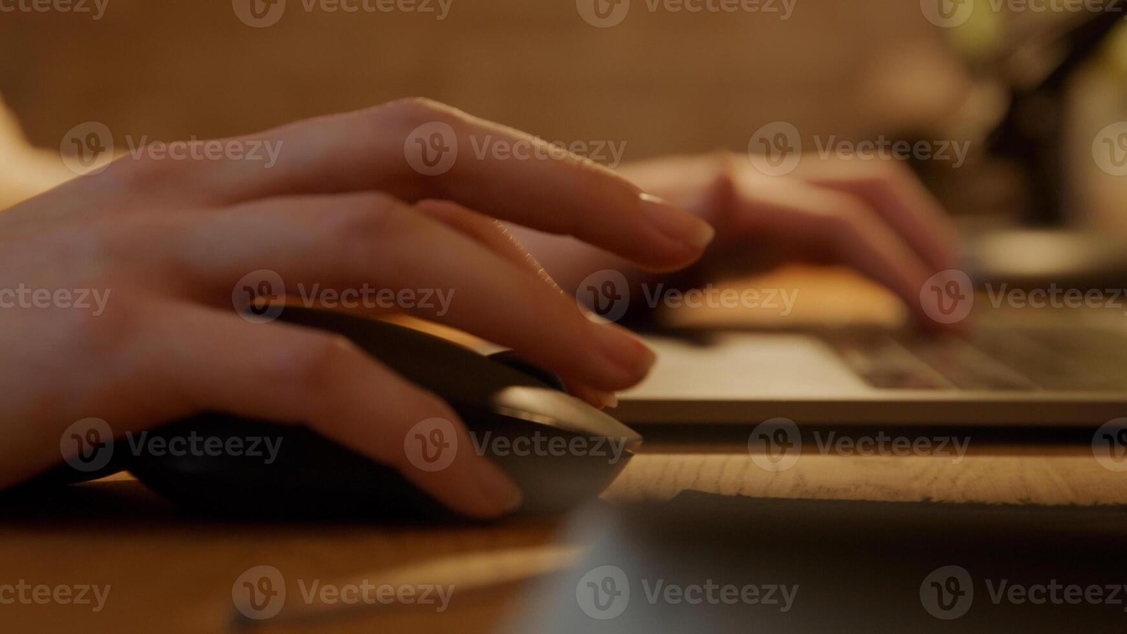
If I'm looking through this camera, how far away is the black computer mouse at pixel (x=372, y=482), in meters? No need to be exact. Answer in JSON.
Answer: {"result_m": 0.29}
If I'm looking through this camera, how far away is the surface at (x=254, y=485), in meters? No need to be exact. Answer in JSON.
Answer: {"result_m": 0.29}
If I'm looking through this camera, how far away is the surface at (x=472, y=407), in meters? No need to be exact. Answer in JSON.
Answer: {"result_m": 0.29}
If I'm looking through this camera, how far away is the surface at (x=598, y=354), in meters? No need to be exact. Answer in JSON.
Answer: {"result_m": 0.31}
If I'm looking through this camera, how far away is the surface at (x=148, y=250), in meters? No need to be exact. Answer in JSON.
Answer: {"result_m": 0.30}
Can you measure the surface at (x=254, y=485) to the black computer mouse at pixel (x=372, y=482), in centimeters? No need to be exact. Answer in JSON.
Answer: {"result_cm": 2}
